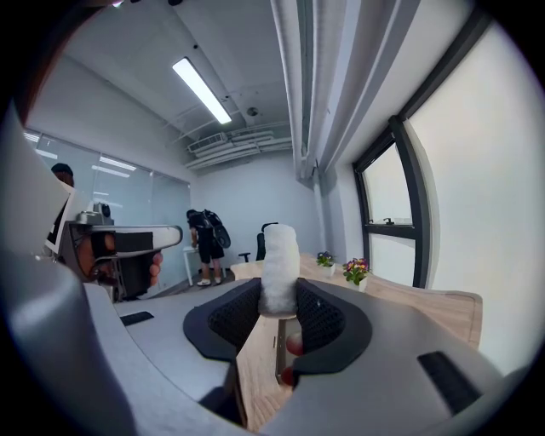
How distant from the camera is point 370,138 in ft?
3.13

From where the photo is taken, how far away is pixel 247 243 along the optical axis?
284.0 centimetres

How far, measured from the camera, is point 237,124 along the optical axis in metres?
2.42

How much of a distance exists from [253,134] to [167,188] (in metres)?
2.19

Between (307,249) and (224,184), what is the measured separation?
2.47m

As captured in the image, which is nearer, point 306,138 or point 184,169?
point 306,138

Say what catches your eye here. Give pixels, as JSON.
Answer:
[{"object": "long lamp", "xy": [202, 89]}]

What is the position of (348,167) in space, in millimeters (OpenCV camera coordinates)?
(962, -667, 1545)

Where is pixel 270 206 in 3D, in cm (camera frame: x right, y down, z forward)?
(-14.9, -22.4, 279.2)

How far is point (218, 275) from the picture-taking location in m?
2.27

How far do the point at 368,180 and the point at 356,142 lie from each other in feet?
1.76

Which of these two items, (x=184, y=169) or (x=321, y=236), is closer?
(x=321, y=236)

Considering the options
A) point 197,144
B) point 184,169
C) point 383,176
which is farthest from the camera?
point 184,169

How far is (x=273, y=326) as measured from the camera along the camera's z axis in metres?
0.35

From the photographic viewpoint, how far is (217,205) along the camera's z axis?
2.97 metres

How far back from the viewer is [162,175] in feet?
7.01

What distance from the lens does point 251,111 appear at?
1709 mm

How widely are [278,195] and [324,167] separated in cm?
111.8
